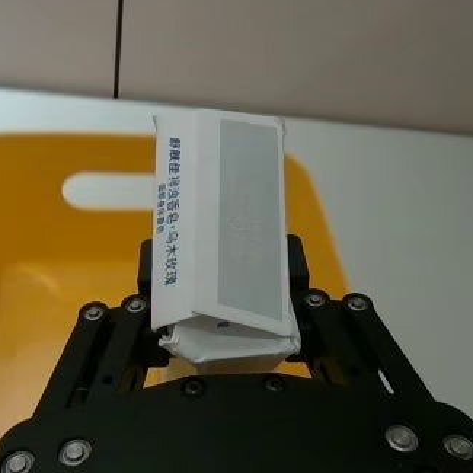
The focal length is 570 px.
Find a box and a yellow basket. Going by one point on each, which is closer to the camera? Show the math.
Box: at (221, 301), depth ≈ 13.0 cm
Yellow basket: at (8, 259), depth ≈ 36.5 cm
Compare the depths: 13.0 < 36.5
Closer to the camera: box
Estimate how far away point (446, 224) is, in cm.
46.1
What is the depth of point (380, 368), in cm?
13.2
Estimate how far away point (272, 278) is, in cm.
13.7
